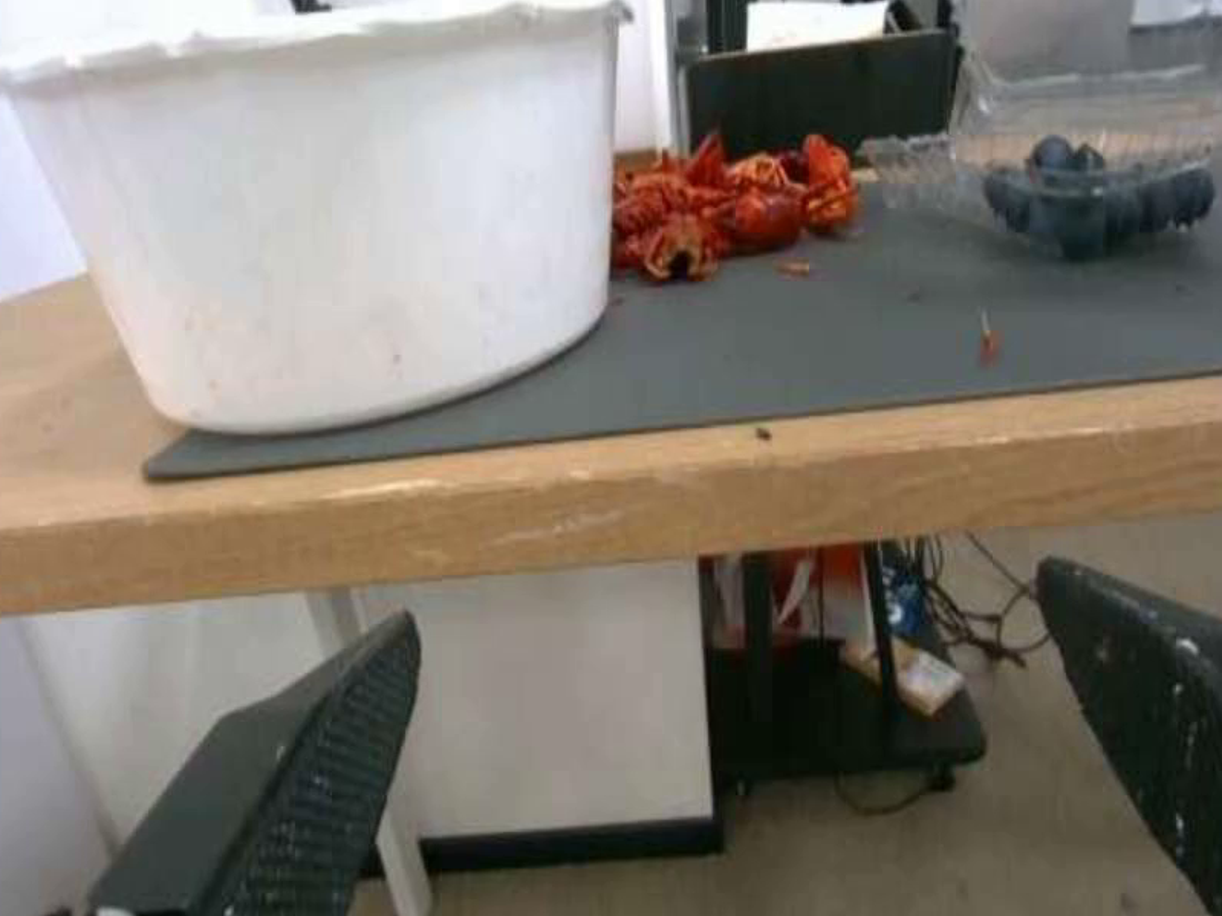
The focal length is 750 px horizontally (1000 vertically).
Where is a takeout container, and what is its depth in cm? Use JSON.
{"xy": [338, 214], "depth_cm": 21.7}
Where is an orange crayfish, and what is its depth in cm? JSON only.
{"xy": [655, 227], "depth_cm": 39.9}
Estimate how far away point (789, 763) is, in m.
1.187
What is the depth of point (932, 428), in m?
0.210
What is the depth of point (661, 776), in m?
1.118
